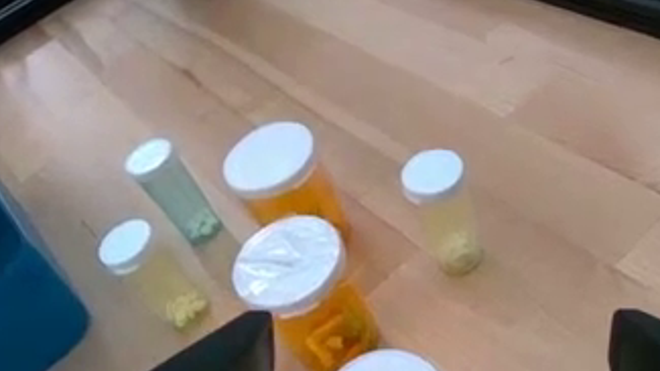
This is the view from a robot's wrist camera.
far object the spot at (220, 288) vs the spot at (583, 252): The spot at (220, 288).
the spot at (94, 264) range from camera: 42.4 centimeters.
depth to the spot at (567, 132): 36.8 centimeters.
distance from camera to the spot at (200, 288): 37.8 centimeters.
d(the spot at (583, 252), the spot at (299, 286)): 14.4 centimeters.
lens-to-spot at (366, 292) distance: 33.5 centimeters.
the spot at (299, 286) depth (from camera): 26.4 centimeters.
